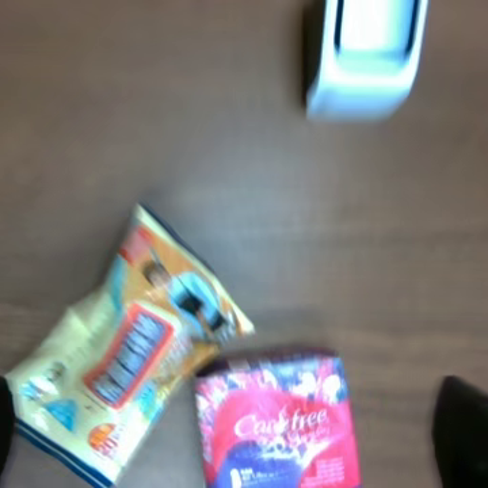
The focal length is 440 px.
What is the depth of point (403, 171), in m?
0.45
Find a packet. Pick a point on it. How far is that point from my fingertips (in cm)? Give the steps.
Where the fingertips would meet: pixel (212, 401), depth ≈ 9.5 cm
Packet: pixel (143, 332), depth ≈ 37.1 cm
Ahead = object depth − fingertip depth = 37.1 − 9.5 = 27.6 cm
Right of the fingertips ≈ -6.1 cm
Down from the fingertips ≈ 4.0 cm
Distance = √(ahead² + right² + down²) = √(27.6² + (-6.1)² + 4.0²) = 28.5 cm
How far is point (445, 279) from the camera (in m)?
0.45
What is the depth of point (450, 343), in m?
0.45
